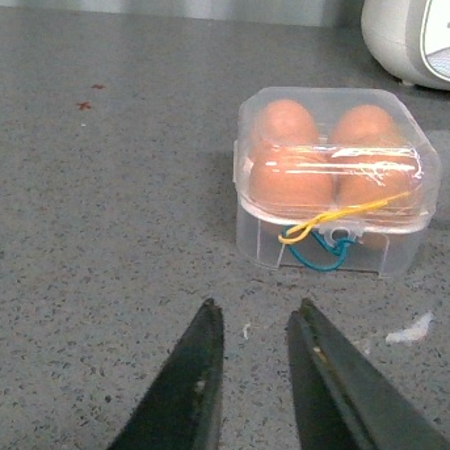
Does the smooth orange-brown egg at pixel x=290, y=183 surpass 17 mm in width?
Yes.
